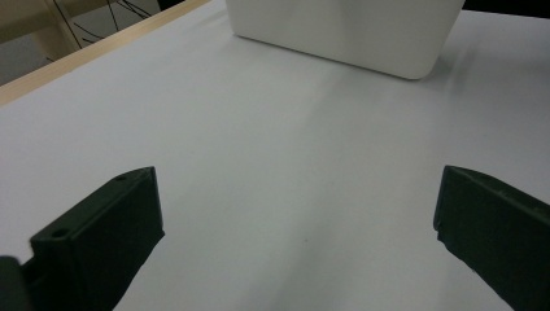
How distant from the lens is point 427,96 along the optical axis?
293mm

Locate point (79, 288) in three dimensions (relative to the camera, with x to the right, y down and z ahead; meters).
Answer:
(-0.040, 0.027, 0.058)

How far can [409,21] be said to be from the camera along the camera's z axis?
26.5cm

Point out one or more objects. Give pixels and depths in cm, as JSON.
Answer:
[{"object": "bin", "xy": [343, 33], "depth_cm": 30.8}]

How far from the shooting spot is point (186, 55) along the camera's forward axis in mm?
371

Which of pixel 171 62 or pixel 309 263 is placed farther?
pixel 171 62

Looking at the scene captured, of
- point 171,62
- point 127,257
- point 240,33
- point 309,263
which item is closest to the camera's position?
point 127,257

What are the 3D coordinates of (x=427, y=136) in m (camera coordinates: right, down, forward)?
(0.137, -0.017, 0.253)

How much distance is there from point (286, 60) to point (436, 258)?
26.9 cm

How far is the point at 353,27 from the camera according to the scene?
29.7cm

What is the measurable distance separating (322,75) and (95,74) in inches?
10.85

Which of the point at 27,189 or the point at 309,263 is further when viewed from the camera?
the point at 27,189

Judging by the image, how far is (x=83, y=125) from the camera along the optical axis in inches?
10.92

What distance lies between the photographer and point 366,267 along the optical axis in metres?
0.176

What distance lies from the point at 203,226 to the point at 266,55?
0.812 feet

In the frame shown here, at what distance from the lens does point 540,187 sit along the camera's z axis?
212mm

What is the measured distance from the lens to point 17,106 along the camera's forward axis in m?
0.297

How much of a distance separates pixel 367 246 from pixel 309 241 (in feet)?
0.126
